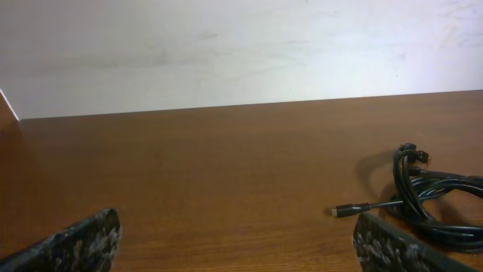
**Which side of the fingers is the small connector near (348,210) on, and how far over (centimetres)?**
13.2 centimetres right, more or less.

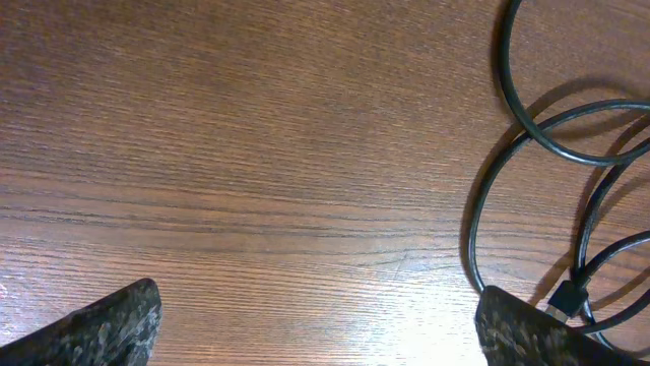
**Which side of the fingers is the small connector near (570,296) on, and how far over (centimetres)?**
15.7 centimetres right, more or less.

